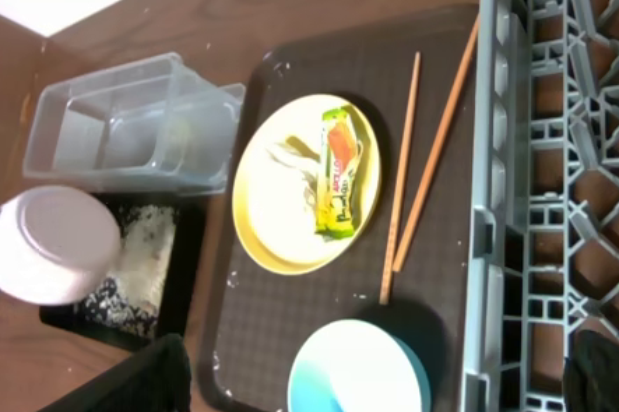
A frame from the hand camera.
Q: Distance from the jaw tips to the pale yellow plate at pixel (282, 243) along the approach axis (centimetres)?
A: 33.7 centimetres
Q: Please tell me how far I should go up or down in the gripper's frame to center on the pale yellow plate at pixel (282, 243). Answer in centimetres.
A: 15.7 centimetres down
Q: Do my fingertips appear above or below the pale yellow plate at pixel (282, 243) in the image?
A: Below
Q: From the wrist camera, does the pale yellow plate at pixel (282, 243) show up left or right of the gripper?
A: Left
